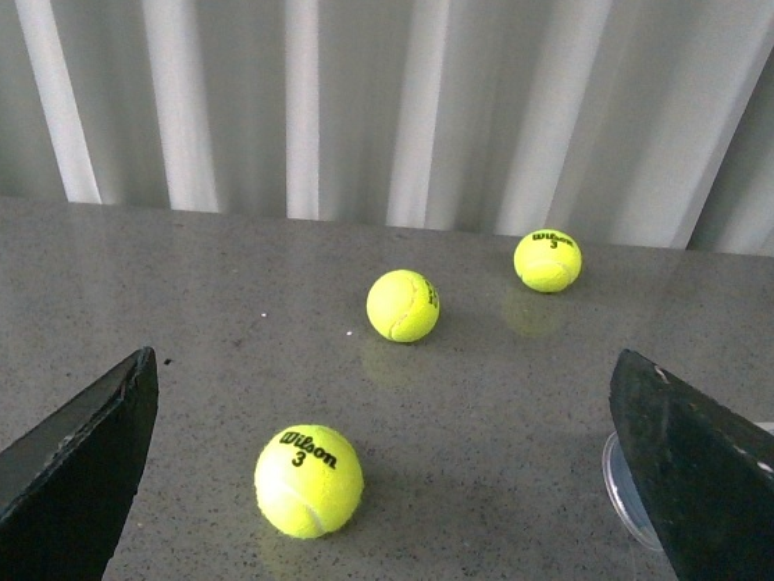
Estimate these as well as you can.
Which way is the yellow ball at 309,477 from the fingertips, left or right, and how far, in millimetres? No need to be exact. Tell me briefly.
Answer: Probably 20 mm to the left.
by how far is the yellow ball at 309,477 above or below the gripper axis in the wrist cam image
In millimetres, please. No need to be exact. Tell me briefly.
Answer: Looks like 204 mm down.
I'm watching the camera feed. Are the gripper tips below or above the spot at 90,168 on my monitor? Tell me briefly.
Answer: In the picture, the gripper tips are below the spot at 90,168.
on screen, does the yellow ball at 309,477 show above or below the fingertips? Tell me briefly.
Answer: The yellow ball at 309,477 appears below the fingertips in the photo.
